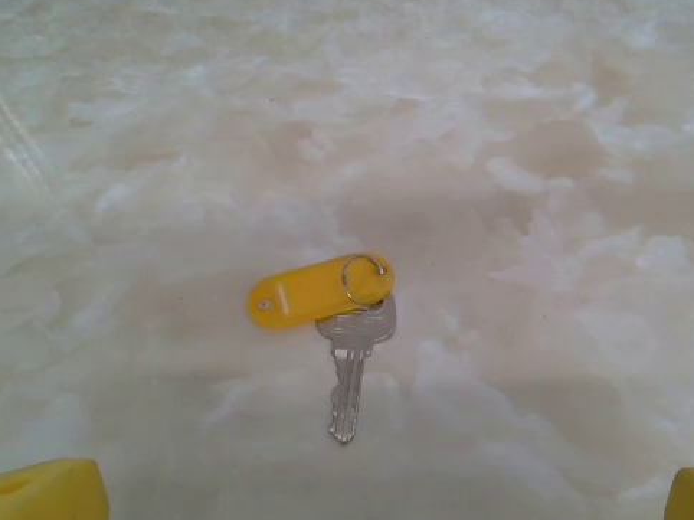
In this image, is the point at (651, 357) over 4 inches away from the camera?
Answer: Yes
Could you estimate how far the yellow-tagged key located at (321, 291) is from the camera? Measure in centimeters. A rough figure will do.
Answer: About 19 centimeters
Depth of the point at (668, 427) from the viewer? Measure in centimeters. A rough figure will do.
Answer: About 15 centimeters
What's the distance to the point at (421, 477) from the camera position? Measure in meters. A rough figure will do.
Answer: About 0.15 meters
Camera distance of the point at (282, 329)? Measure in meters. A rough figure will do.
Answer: About 0.18 meters
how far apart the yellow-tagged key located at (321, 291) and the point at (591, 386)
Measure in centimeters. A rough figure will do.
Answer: About 9 centimeters
